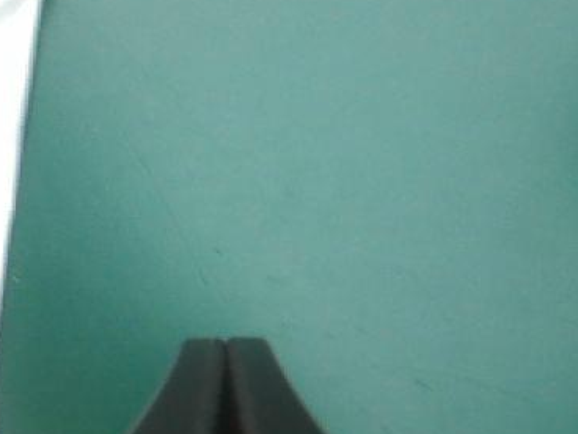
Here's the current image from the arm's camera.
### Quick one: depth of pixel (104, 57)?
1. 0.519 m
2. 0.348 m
2

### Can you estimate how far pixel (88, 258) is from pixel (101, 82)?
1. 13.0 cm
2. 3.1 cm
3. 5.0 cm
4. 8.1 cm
4

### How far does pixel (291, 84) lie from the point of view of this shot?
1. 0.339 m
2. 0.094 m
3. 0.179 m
1

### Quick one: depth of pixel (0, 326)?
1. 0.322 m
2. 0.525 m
1

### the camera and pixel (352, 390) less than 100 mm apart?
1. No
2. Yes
1

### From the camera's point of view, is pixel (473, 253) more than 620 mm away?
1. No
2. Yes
1

